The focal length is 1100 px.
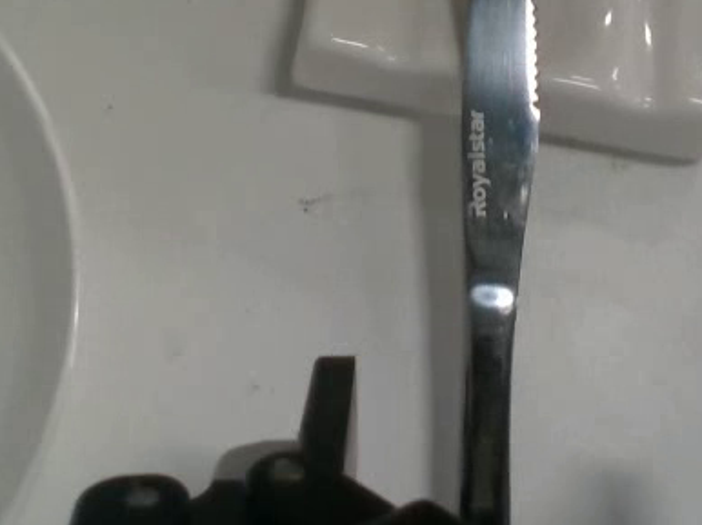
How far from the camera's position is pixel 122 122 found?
0.26 meters

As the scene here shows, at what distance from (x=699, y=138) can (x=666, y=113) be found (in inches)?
0.48

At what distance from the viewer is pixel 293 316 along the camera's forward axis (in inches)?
9.78

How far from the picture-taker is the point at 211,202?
0.25 meters

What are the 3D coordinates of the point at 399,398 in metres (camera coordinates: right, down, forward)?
(0.011, 0.030, 0.246)

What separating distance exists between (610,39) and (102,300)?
0.426 ft

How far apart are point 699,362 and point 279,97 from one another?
11.7cm

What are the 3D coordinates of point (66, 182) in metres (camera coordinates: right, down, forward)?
(-0.058, -0.017, 0.228)

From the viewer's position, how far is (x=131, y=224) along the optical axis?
0.25 meters

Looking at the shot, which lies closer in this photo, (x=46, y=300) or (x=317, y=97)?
(x=46, y=300)

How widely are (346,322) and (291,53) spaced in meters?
0.07

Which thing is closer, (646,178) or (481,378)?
(481,378)

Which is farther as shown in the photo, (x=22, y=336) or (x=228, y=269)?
(x=228, y=269)

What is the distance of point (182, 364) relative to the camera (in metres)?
0.24

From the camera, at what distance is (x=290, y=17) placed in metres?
0.27

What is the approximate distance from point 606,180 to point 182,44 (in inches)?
4.22

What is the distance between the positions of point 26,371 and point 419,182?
9.7 centimetres

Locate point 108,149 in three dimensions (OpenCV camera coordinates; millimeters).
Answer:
(-56, -26, 254)

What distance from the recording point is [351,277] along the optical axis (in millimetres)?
252

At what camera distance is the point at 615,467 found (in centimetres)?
24.7

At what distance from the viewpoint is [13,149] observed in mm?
233
